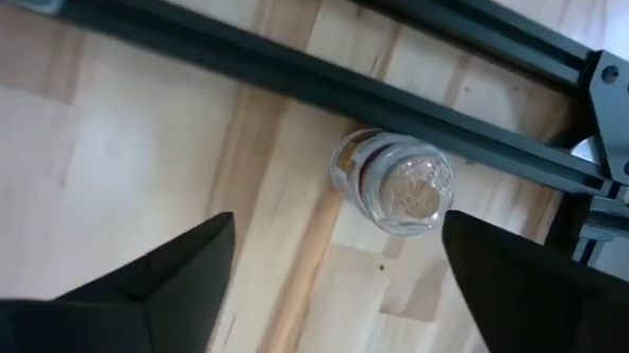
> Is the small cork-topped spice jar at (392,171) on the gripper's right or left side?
right
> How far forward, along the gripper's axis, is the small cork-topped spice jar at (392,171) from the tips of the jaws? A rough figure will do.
25 mm
